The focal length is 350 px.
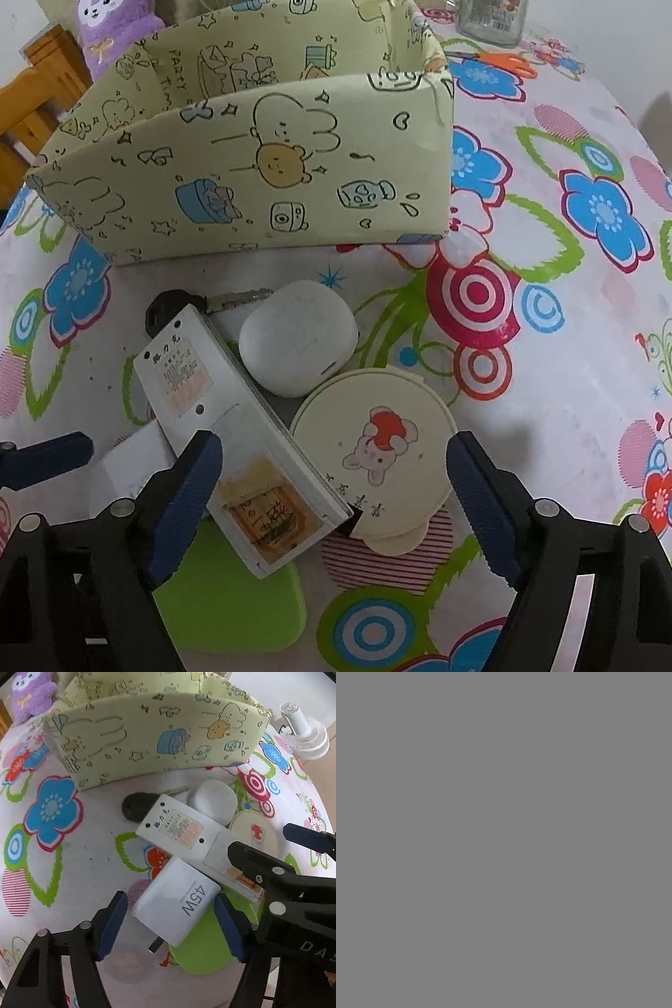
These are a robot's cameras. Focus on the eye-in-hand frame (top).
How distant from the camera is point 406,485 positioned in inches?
5.28

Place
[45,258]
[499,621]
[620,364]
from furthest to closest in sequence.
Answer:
[45,258] > [620,364] > [499,621]

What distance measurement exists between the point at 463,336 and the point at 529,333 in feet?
0.12

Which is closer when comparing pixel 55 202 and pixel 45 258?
pixel 55 202

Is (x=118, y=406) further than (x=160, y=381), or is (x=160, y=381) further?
(x=118, y=406)

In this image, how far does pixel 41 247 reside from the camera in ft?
0.74

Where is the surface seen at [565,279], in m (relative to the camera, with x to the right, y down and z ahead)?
(0.128, -0.032, 0.165)

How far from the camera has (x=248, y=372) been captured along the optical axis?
15.9 centimetres

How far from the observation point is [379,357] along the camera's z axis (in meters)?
0.16

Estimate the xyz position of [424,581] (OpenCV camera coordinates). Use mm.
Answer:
(40, 109, 125)

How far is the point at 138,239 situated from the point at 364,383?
0.474 feet

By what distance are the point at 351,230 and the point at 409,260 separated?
0.04 meters

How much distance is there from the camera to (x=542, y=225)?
17.8 cm

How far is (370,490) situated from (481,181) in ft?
0.61

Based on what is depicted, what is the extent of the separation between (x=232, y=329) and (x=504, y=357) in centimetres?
13.6

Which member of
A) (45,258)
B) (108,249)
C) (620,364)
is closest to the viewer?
(620,364)

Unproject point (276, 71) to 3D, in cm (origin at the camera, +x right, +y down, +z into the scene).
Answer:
(-4.3, -19.3, 20.0)

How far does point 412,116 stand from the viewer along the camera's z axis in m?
0.10

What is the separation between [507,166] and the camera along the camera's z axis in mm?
196

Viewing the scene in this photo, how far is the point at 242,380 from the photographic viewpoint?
0.460 ft

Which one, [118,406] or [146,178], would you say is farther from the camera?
[118,406]

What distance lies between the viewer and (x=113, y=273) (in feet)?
0.66

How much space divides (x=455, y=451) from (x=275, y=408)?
0.282ft
